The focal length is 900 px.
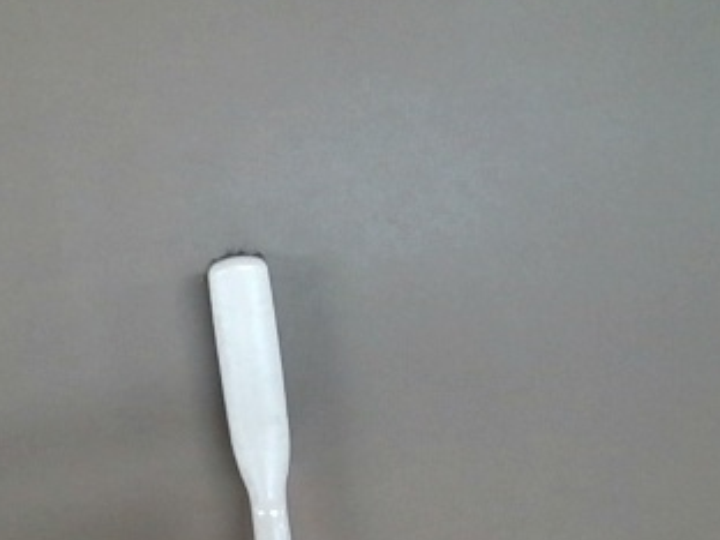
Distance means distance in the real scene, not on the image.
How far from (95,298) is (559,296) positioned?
0.312 meters

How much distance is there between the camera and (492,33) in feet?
2.040

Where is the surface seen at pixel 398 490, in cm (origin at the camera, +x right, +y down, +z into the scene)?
(2.6, 15.2, 61.0)

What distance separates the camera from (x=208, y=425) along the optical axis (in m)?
0.595

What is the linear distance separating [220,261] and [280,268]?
4.0 cm

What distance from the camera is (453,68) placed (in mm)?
619

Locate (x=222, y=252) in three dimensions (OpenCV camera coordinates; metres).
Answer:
(-0.093, -0.011, 0.597)

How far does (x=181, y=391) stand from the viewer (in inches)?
23.34

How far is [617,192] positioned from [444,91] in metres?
0.134

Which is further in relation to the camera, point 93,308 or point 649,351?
point 649,351

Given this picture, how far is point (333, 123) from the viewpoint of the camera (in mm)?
608

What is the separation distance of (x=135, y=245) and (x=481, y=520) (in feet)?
0.991

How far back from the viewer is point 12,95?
58.2 centimetres

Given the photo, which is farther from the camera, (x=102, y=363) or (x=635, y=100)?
(x=635, y=100)

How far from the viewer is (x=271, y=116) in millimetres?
603

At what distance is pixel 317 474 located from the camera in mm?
603

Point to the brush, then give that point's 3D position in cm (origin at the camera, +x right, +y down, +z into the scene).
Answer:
[257,425], at (-6.5, 9.9, 55.6)
